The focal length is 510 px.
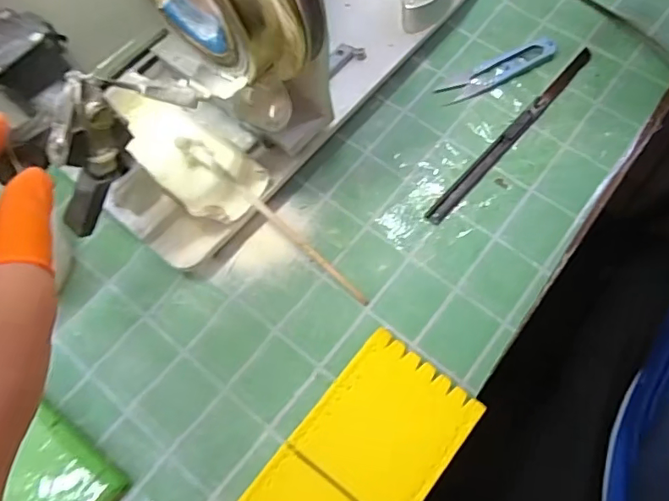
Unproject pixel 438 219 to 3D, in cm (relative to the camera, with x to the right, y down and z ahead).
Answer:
(7.5, -2.2, 35.8)

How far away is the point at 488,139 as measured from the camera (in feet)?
1.252

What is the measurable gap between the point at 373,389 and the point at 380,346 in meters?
0.026

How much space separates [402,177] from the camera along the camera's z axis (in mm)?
376

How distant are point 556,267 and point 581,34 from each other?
8.25 inches

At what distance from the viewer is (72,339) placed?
0.352 metres

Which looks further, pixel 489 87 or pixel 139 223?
pixel 489 87

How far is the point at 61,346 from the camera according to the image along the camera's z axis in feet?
1.143

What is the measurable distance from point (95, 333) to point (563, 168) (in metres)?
0.347

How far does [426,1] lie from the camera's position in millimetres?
382

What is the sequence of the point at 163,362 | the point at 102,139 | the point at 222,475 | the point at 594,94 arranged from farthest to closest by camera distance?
the point at 594,94
the point at 163,362
the point at 222,475
the point at 102,139

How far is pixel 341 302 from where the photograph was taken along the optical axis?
0.344 meters

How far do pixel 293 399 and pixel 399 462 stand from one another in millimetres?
76

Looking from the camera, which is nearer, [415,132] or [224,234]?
[224,234]

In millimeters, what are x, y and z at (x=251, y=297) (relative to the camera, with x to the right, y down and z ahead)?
(-55, 32, 352)

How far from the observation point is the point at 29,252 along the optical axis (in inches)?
7.78

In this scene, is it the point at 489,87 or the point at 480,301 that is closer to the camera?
the point at 480,301

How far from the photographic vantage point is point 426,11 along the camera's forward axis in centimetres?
38.9

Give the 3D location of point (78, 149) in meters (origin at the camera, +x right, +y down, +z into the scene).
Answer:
(-0.125, -0.050, 0.263)

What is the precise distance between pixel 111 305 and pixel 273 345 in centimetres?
11.7

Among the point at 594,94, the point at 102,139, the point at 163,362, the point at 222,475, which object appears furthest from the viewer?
the point at 594,94

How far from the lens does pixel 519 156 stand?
0.371m

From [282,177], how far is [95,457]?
207 mm
